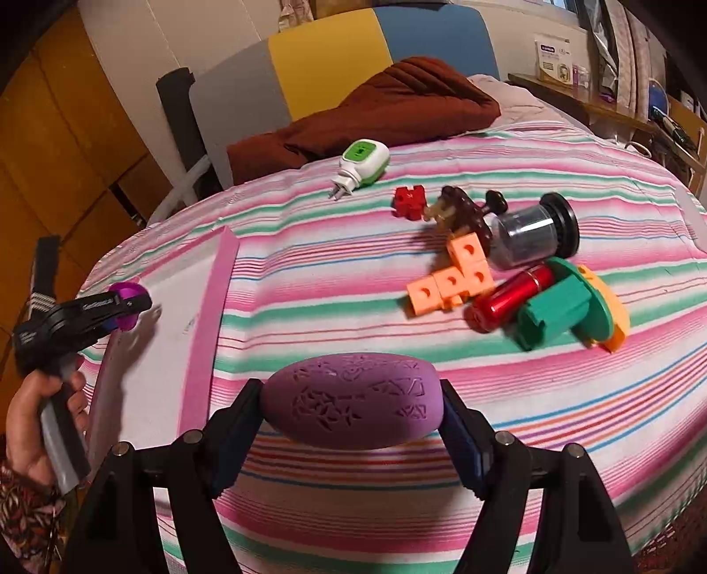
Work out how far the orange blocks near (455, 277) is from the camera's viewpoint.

17.0 cm

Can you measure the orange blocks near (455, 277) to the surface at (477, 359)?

5.6 cm

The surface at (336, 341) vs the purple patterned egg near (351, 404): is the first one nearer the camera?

no

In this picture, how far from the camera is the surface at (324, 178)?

35.0 cm

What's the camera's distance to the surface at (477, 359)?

15.8 cm

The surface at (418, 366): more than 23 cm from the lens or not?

no

